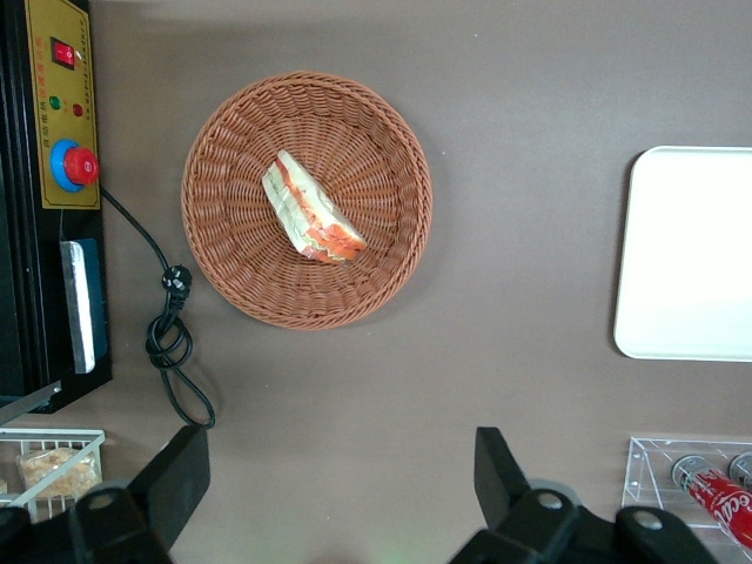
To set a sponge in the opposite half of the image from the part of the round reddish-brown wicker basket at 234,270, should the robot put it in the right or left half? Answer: Right
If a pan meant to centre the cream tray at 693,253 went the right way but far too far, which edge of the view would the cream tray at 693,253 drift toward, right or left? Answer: Left
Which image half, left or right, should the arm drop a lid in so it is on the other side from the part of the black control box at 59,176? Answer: Right
